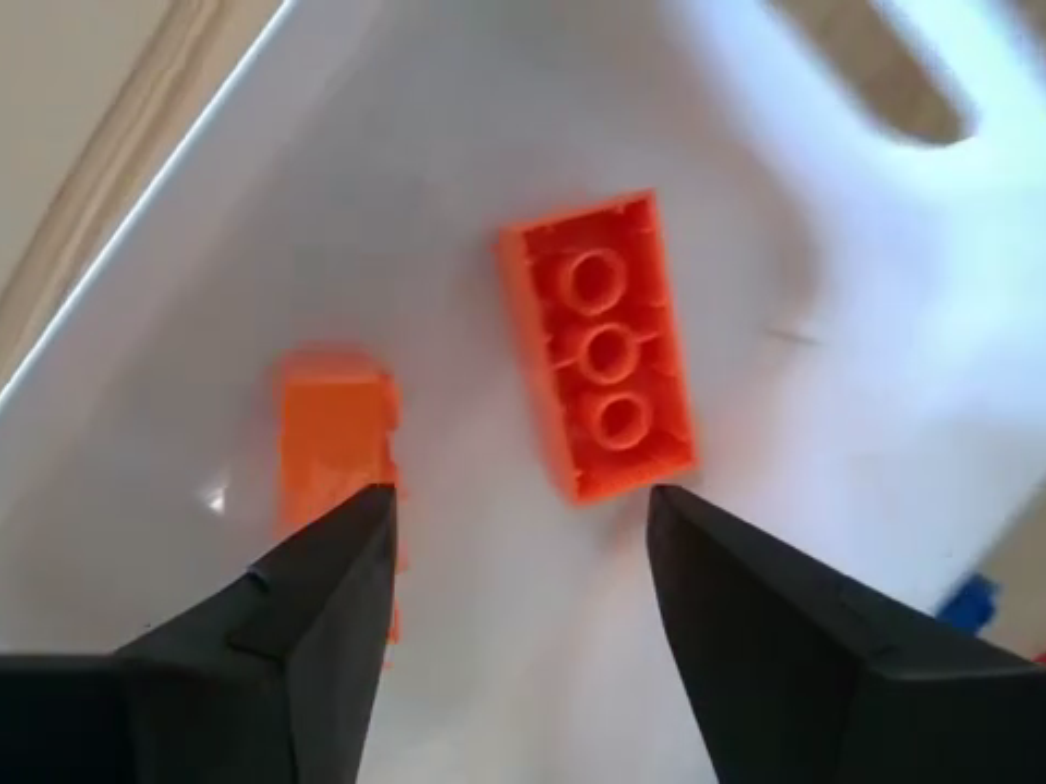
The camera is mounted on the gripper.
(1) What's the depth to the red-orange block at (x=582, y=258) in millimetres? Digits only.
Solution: 148
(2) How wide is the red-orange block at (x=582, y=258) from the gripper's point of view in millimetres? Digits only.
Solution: 34
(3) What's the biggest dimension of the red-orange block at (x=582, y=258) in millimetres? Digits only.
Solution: 63
